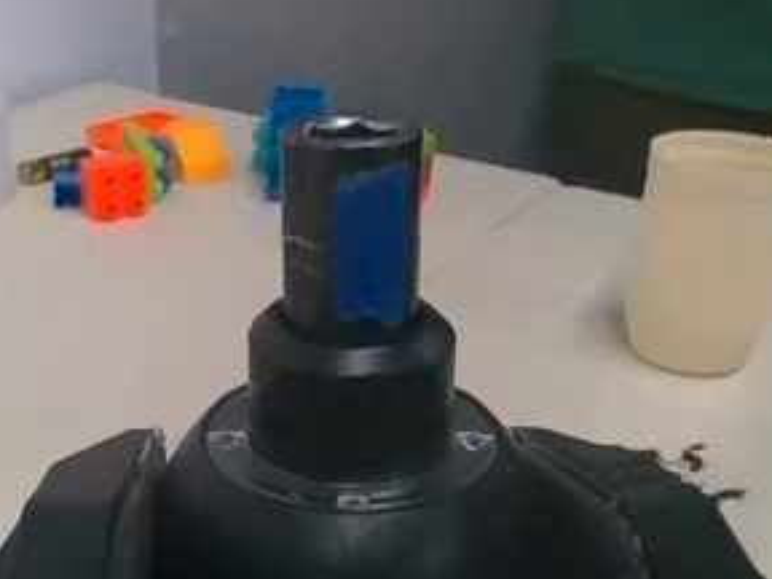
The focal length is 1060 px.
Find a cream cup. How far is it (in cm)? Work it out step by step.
Position in the image: (711, 245)
Edge pixels: (688, 373), (738, 132)
Size in pixels = sqrt((738 - 688)**2 + (373 - 132)**2) = 246 px
Physical size ~ 10.0 cm
Depth = focal length * physical size / size in pixels = 1060 * 10.0 / 246 = 43.1 cm
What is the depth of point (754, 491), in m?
0.357
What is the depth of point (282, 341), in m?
0.082
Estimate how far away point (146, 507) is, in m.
0.085
